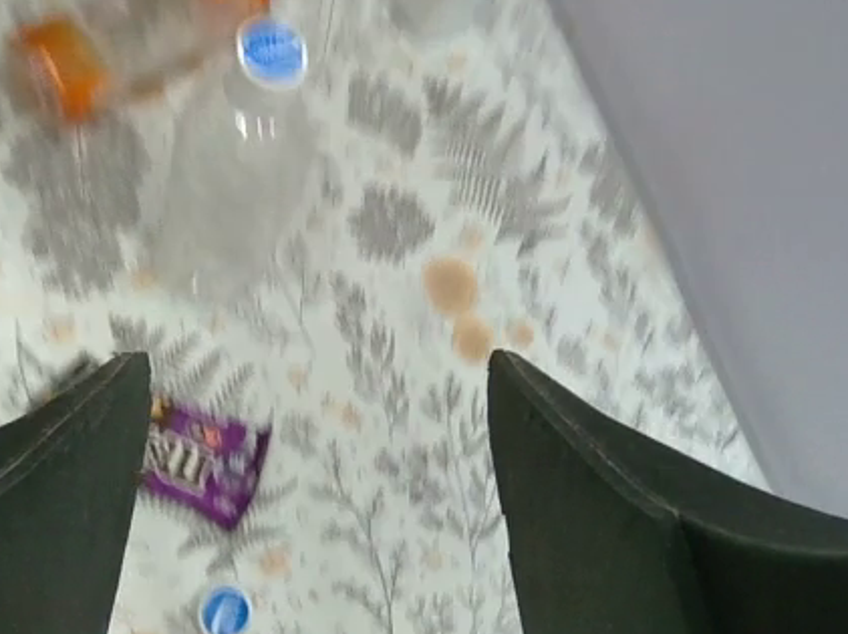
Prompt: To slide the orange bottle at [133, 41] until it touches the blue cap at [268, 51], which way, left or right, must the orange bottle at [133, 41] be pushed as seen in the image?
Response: right

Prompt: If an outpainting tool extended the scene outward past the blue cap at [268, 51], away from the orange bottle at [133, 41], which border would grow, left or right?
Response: right

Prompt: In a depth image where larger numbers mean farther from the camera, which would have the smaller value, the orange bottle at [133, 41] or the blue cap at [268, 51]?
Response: the blue cap

